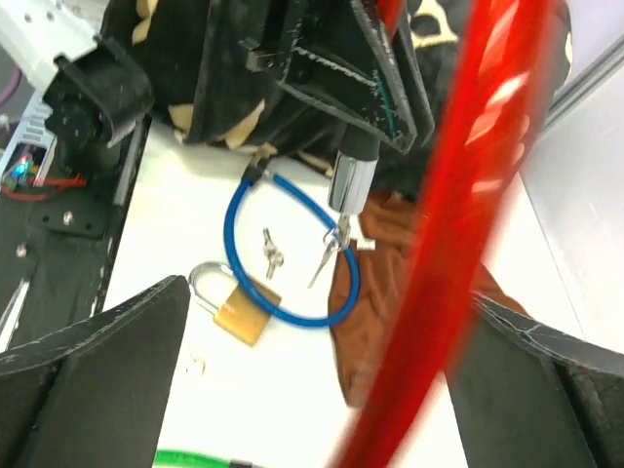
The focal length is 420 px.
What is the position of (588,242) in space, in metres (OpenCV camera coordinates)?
(0.485, 0.015, 0.732)

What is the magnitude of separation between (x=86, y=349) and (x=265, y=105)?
0.453 m

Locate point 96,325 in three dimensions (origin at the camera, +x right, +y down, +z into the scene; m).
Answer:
(-0.050, 0.021, 0.097)

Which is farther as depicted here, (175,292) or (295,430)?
(295,430)

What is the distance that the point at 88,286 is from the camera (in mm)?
414

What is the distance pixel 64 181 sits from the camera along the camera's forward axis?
453 mm

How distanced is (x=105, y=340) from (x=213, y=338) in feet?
1.191

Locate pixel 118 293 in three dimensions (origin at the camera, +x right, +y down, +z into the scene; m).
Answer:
(-0.195, 0.061, 0.424)

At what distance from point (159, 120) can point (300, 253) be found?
0.251 meters

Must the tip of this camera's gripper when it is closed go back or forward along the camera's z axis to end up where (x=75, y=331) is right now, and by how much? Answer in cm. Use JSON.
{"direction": "back", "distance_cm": 5.7}

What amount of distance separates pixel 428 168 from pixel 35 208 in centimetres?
48.4

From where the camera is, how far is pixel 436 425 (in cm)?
48.5

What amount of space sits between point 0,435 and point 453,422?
20.57 inches

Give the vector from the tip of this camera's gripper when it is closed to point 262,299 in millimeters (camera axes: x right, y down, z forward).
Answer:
(-52, 53, 304)

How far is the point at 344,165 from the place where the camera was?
0.252 meters

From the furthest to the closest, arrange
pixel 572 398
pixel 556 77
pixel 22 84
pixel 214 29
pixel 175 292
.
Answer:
pixel 556 77
pixel 22 84
pixel 214 29
pixel 175 292
pixel 572 398

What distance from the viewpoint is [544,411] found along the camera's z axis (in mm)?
76

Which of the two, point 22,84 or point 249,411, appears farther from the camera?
point 22,84

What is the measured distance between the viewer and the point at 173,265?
0.463 m

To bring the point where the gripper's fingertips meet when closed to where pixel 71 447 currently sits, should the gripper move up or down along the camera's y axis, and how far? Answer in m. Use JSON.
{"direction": "down", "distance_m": 0.022}

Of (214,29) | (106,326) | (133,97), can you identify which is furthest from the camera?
(214,29)

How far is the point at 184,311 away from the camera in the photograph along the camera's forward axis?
146 mm

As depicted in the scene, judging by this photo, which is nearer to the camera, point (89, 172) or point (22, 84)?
point (89, 172)

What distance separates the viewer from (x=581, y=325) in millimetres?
702

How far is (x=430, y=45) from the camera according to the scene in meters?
0.508

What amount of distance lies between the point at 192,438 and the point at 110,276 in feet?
0.592

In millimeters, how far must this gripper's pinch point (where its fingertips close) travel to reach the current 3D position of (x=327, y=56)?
136
